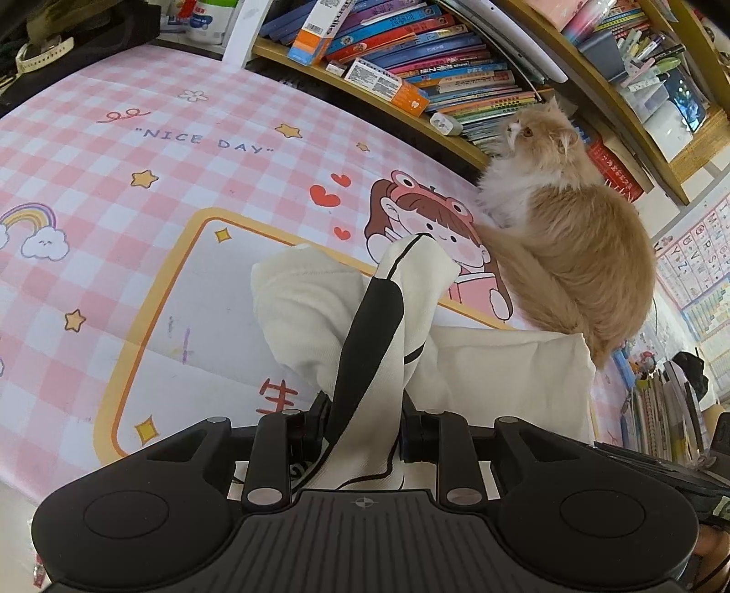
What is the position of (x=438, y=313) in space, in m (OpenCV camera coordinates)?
(0.065, 0.000, 0.303)

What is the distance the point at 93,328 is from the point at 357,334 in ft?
0.514

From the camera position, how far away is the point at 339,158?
37.5 centimetres

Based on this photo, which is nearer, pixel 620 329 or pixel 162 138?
pixel 162 138

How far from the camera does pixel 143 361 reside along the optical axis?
0.159 metres

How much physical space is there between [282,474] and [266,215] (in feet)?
0.781

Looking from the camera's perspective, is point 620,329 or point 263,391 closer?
point 263,391

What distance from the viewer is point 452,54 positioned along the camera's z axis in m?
0.445

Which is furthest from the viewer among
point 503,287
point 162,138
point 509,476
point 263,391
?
point 503,287

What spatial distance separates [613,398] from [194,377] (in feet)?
1.839

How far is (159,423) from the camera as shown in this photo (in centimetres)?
14.7

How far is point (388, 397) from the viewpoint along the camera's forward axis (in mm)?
112

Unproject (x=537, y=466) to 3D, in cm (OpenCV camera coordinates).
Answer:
(3.9, 3.5, 6.4)

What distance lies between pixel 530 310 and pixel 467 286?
113 mm

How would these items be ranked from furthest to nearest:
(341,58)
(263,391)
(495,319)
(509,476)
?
(341,58), (495,319), (263,391), (509,476)

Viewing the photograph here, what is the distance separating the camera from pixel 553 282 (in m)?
0.402

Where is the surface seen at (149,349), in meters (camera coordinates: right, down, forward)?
(-0.122, 0.021, 0.164)

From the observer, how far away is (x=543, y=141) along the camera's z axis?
15.17 inches

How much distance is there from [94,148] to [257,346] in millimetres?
247

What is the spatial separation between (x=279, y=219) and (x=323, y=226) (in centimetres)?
4.1

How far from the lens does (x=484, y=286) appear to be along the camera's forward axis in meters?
0.374

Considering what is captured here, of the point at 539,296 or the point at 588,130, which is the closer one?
the point at 539,296

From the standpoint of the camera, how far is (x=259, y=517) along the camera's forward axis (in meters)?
0.053
